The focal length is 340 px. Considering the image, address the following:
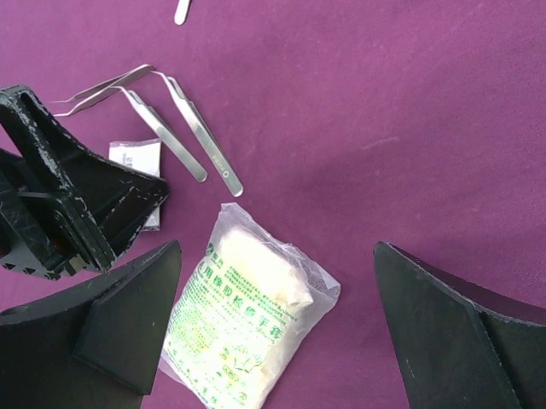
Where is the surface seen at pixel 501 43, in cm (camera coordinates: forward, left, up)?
(16.1, -10.8, 8.1)

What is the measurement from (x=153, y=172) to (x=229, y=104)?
7.8 cm

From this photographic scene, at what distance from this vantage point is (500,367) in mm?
65

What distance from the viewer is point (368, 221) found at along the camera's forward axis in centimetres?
18.6

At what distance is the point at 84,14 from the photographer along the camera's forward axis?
30.5 cm

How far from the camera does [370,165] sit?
18.7 centimetres

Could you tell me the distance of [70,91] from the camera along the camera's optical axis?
0.310m

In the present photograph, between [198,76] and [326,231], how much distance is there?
0.486ft

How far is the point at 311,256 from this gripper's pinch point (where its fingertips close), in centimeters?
5.5

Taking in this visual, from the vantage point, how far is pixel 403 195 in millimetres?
178

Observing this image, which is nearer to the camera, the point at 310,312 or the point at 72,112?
the point at 310,312

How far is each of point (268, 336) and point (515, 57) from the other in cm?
18.6

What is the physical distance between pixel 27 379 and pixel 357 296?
155 mm

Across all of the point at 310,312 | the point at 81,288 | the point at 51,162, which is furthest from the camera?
the point at 310,312

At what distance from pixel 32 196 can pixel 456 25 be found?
230 millimetres

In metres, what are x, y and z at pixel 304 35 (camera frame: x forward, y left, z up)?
(0.208, -0.016, 0.109)

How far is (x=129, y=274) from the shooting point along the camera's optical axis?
0.337 feet

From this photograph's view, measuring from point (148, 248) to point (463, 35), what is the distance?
24.6cm

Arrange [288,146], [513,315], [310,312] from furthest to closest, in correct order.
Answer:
[288,146] > [310,312] > [513,315]

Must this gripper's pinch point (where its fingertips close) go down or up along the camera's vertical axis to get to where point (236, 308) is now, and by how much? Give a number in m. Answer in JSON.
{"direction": "down", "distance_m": 0.038}

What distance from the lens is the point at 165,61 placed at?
0.850 ft

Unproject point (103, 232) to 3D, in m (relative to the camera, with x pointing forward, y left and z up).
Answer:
(0.194, 0.102, -0.013)

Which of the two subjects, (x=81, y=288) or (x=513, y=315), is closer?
(x=513, y=315)

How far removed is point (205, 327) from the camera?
0.200m

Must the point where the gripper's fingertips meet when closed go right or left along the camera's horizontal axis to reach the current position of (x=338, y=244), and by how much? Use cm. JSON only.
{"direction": "right", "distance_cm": 3.5}

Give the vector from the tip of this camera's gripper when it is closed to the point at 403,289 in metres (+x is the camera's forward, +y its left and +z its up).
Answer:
(-0.035, -0.044, -0.009)
